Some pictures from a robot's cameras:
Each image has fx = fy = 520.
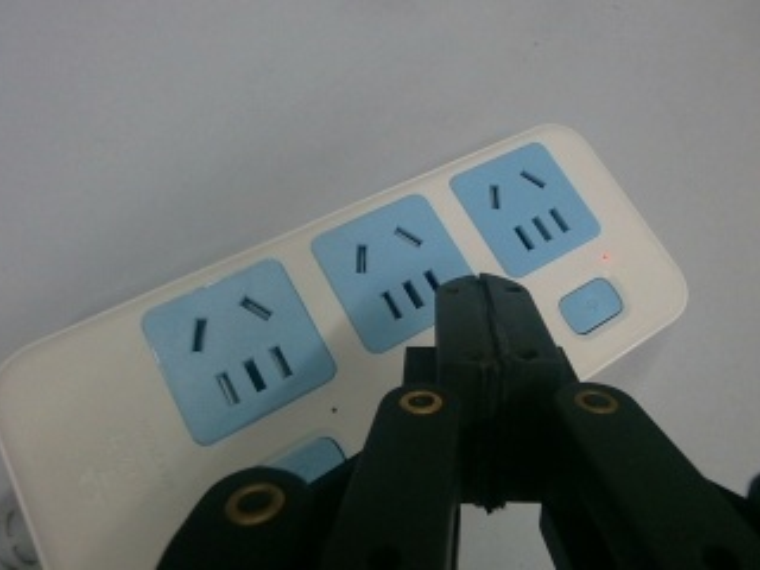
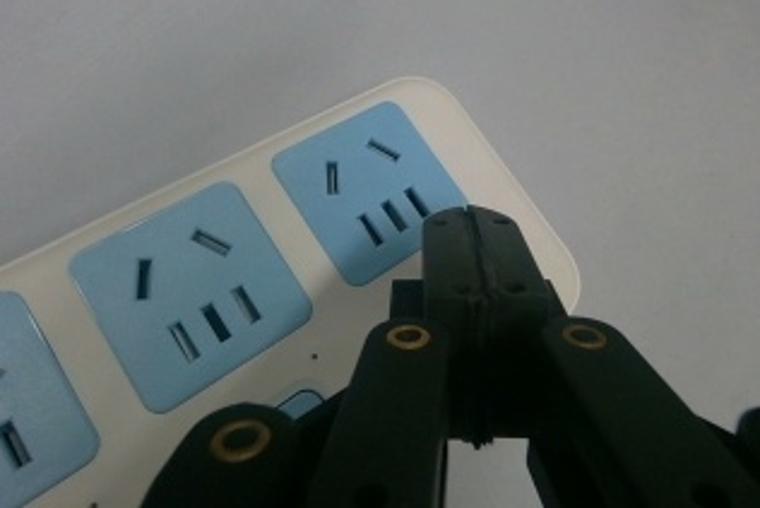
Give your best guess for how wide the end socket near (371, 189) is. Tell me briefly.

Looks like 3.4cm.

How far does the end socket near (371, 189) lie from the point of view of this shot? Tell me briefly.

It's roughly 11.6cm from the lens.

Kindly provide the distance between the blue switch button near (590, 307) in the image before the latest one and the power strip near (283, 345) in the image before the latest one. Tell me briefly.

About 8.0cm, straight-line.

